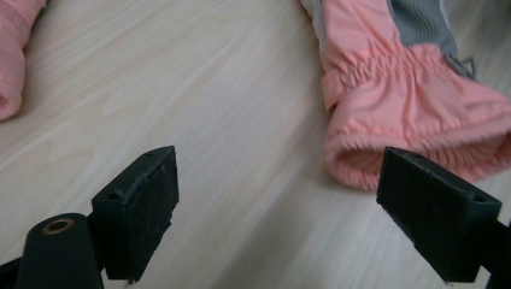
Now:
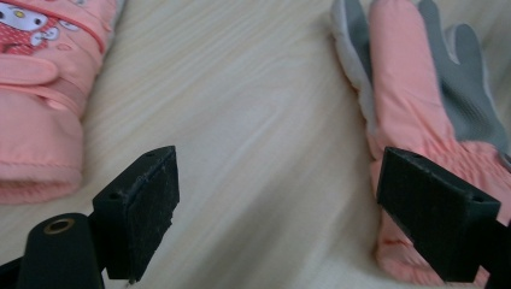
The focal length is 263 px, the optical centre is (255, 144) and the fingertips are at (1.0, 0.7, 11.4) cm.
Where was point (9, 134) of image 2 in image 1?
out of view
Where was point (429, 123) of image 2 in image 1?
[374, 27]
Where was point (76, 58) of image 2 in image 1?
out of view
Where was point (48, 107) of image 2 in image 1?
out of view
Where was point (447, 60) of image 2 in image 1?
out of view
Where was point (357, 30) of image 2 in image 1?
out of view
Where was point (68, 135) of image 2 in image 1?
[5, 54]
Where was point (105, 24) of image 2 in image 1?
out of view
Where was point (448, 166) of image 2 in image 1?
[392, 67]
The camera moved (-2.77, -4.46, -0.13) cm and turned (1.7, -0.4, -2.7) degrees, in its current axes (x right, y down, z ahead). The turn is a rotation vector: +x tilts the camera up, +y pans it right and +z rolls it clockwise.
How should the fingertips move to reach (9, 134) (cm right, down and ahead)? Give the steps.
Match in image 1: out of view, so can't triangulate
Depth by eye ≈ 12.1 cm
Right of the camera ≈ -11.5 cm
Down from the camera ≈ -0.5 cm
From the fingertips = (right, down, depth) - fingertips = (-11.5, -0.5, 12.1) - (1.0, 0.7, 11.4) = (-12.5, -1.2, 0.7) cm
Between the fingers? no
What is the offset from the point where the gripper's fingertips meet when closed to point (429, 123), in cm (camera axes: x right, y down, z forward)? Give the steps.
Match in image 1: (374, 27)
Lens distortion: small
With the camera's turn undone = (374, 27) rotated by (-1.7, 0.4, 2.7) degrees = (380, 42)
Disparity in y = 42 - 123 = -81 px
Pixels from centre = 42 - 144 = -102 px
Depth = (focal length × move down - pixels from centre × move ahead) / disparity = (263 × (-4.46) - (-102) × (-0.13)) / (-81) = (-1172.98 - 13.26) / (-81) = -1186.24 / (-81) = 14.6 cm
Right of the camera = (x - centre x) × depth / focal length = (429 - 255) × 14.6 / 263 = 9.7 cm
Down from the camera = (y - centre y) × depth / focal length = (123 - 144) × 14.6 / 263 = -1.2 cm
From the fingertips = (right, down, depth) - fingertips = (9.7, -1.2, 14.6) - (1.0, 0.7, 11.4) = (8.7, -1.9, 3.2) cm
Between the fingers? no
